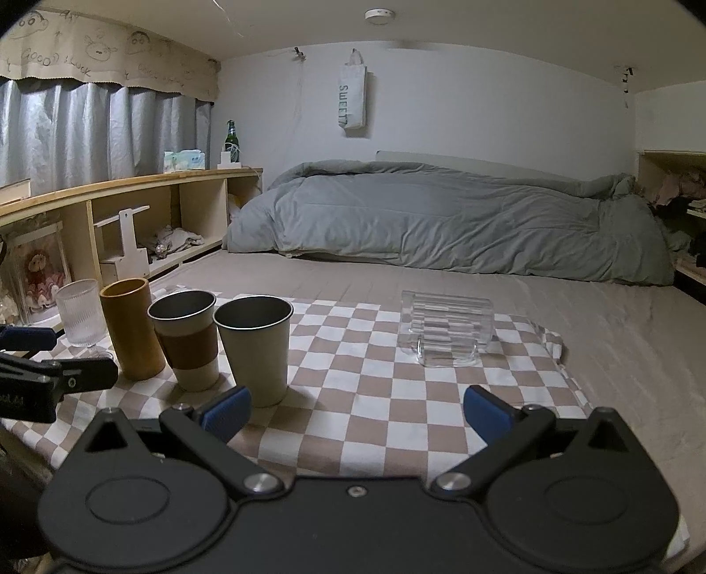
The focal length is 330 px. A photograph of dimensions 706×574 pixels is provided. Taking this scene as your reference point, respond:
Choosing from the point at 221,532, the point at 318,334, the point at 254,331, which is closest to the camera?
the point at 221,532

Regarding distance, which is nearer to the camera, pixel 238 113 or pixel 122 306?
pixel 122 306

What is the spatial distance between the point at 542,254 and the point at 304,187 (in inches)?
37.12

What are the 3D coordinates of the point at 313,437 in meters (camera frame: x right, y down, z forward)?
(-0.046, 0.128, 0.302)

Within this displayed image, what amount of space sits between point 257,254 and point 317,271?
0.931 feet

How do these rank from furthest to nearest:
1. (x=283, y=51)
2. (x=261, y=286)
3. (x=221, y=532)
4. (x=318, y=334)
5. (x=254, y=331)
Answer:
(x=283, y=51)
(x=261, y=286)
(x=318, y=334)
(x=254, y=331)
(x=221, y=532)

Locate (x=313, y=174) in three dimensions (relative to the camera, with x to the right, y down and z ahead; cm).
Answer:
(-20.8, -58.5, 137.2)

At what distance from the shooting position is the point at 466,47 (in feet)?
3.65

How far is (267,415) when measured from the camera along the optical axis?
32.7cm

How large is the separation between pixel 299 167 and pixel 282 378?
123.3 centimetres

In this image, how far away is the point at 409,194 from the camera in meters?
1.20

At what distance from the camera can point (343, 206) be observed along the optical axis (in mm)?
1162

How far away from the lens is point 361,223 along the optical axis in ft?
3.71

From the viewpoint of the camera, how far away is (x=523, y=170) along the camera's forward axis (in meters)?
1.30

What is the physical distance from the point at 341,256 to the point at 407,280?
277 mm

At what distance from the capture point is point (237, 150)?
1433mm

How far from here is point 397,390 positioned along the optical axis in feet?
1.23

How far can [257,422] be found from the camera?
0.32 meters

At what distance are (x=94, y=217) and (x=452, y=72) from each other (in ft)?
4.98

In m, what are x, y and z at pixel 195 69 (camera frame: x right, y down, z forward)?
(-0.796, -1.143, 1.134)

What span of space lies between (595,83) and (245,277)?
1850 mm

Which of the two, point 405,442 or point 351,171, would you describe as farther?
point 351,171

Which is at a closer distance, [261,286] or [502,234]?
[261,286]
